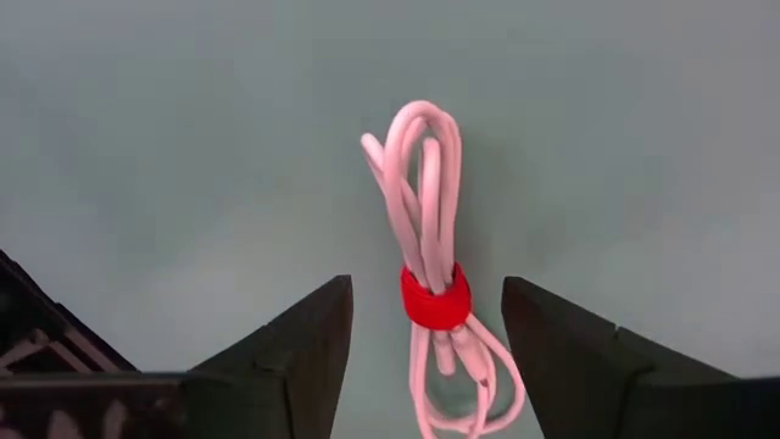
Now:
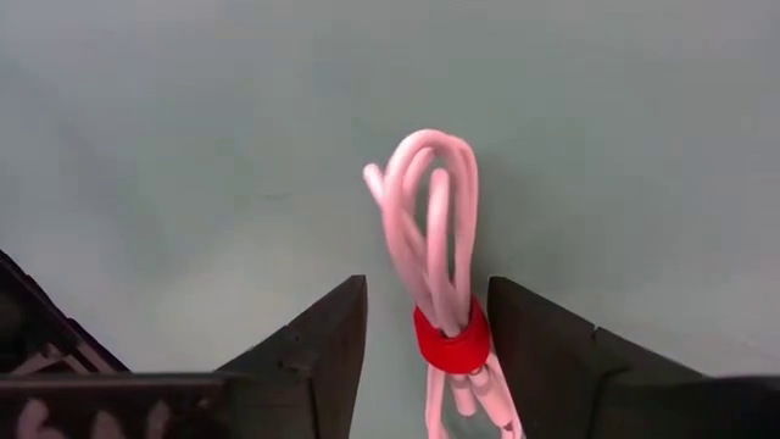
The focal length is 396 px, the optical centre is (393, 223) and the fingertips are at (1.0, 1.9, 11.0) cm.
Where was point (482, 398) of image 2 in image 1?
[461, 354]
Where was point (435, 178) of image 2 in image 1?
[427, 146]
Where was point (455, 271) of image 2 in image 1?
[441, 231]
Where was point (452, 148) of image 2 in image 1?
[442, 119]
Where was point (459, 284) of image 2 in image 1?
[444, 243]
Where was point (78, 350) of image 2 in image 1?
[66, 336]
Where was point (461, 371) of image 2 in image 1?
[442, 328]
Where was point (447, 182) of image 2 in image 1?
[438, 150]
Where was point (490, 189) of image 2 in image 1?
[474, 164]
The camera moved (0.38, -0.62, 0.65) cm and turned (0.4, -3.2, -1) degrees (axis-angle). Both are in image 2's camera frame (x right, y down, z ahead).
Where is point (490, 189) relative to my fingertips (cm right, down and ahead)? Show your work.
In image 1: (474, 164)
Lens distortion: small
With the camera's turn undone = (474, 164) rotated by (-0.4, 3.2, 1) degrees = (498, 168)
Parallax in y = 168 - 189 = -21 px
Pixels from centre = 168 - 223 = -55 px
Depth = (focal length × move down - pixels from centre × move ahead) / parallax = (396 × (-0.62) - (-55) × 0.65) / (-21) = (-245.52 - (-35.75)) / (-21) = -209.77 / (-21) = 10.0 cm
Right of the camera = (x - centre x) × depth / focal length = (490 - 393) × 10.0 / 396 = 2.4 cm
Down from the camera = (y - centre y) × depth / focal length = (189 - 223) × 10.0 / 396 = -0.9 cm
Offset = (right, down, depth) - fingertips = (2.4, -0.9, 10.0) - (1.0, 1.9, 11.0) = (1.4, -2.8, -1.0) cm
Would the fingertips close on that exact spot? no
